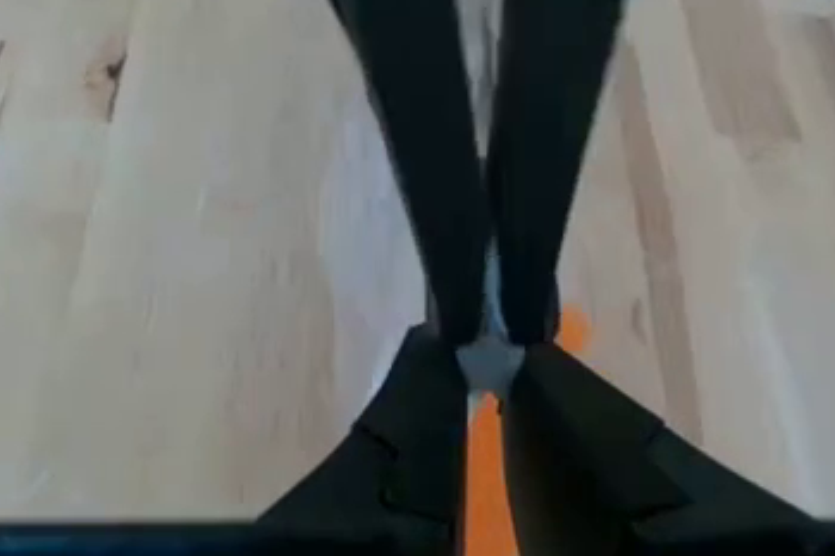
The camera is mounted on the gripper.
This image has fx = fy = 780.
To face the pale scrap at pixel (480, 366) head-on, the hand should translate 2 millimeters left and 8 millimeters up.
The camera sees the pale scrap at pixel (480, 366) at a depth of 95 millimeters.
